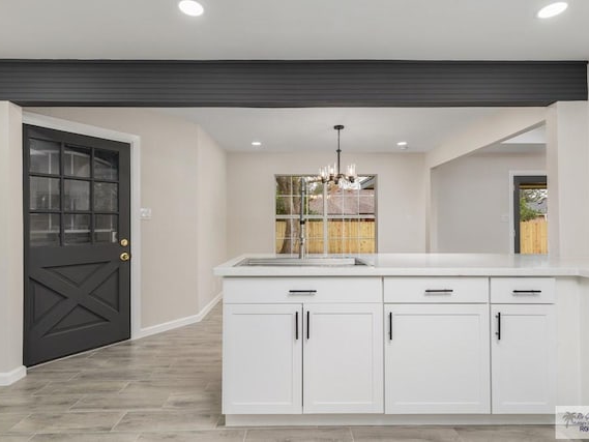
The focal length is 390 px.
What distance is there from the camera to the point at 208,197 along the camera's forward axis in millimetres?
5189

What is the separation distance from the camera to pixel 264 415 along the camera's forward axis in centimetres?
219

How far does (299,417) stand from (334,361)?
388mm

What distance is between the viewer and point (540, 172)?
20.9 ft

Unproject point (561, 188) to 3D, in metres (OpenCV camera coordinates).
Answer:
(1.95, -0.23, 2.79)

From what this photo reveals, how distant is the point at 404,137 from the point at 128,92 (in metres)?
3.83

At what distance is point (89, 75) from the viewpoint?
9.20 ft

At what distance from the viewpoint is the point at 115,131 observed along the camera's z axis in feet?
12.5

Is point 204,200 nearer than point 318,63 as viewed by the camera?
No

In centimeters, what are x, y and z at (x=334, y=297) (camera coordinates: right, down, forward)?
(22, 42, 214)

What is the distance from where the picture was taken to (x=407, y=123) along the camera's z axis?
4.77m

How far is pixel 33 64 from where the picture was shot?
2.81 m

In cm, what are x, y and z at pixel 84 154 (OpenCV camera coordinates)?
(-193, -61, 360)

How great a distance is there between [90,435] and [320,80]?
8.66 ft

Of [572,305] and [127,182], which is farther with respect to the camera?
[127,182]

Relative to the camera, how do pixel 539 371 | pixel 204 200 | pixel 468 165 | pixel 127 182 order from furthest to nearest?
pixel 468 165, pixel 204 200, pixel 127 182, pixel 539 371

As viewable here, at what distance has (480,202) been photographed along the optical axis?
6.49 meters

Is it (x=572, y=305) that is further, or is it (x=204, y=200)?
(x=204, y=200)

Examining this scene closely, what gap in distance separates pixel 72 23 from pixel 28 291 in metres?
2.07

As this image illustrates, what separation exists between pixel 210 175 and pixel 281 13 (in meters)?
3.31

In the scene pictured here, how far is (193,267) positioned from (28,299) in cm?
171

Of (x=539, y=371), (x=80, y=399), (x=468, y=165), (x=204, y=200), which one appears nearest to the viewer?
(x=539, y=371)

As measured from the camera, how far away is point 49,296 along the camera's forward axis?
3.30 meters
